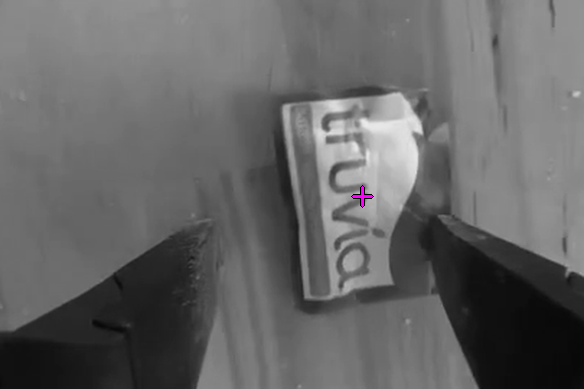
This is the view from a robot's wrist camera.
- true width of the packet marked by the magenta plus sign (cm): 3.5
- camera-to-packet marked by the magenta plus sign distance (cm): 10.0
